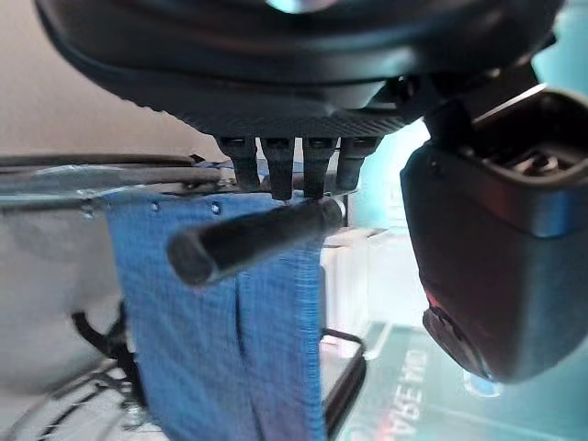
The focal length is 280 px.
What's the 3D distance pixel [302, 225] to pixel [432, 312]?
Answer: About 8.1 cm apart.
What's the 3D distance pixel [39, 299] to pixel [13, 250]?
Answer: About 12.6 cm apart.
What's the 3D distance pixel [77, 169] to pixel [96, 310]?
Answer: About 55.9 cm apart.
Tell me the distance from the viewpoint to pixel [140, 220].
Answer: Maybe 38.2 cm.
Is pixel [39, 299] less than 140 cm away from where the picture was taken? Reply YES or NO.
Answer: YES.
What depth does the camera see pixel [302, 225] at?
Answer: About 14.6 cm.
